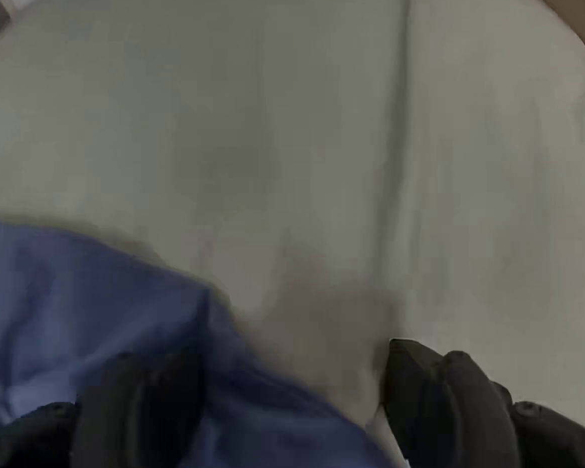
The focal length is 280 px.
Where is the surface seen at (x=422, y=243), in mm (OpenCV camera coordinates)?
(53, 4, 108)

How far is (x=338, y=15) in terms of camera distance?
159mm

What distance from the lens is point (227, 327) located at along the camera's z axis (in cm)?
10.6

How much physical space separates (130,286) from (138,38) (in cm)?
18.6

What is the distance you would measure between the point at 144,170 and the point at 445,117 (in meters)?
0.151

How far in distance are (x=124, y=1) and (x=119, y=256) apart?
290mm

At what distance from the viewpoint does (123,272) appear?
0.363ft

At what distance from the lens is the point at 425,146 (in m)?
0.119

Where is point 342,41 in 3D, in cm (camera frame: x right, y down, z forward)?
(3.0, -11.7, 14.7)

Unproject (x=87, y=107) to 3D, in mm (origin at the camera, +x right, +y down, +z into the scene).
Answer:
(-131, -80, 139)

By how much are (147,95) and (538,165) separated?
22.6 centimetres

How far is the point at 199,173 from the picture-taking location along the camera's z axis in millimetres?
118

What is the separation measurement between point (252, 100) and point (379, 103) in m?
0.063

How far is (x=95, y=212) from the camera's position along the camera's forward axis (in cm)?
11.3

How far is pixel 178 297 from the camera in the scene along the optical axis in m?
0.108

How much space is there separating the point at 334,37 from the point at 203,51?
0.083 m

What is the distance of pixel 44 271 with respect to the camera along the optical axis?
0.344ft

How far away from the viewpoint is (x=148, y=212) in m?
0.112

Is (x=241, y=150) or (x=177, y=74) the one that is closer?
(x=241, y=150)

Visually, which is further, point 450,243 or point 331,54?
point 331,54
